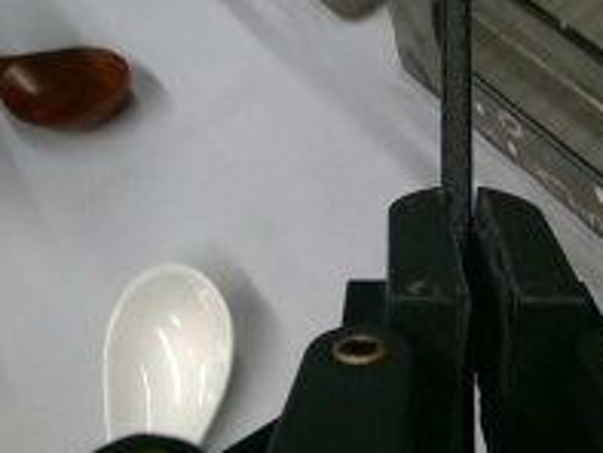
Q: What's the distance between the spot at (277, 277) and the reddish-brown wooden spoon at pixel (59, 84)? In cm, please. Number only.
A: 13.0
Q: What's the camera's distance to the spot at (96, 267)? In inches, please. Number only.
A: 9.8
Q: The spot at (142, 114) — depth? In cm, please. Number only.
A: 27.8
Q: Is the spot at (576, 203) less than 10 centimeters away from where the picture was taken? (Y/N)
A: N
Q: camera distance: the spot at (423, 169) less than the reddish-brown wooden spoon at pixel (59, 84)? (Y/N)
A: Y
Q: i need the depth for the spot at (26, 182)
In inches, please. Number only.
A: 10.9
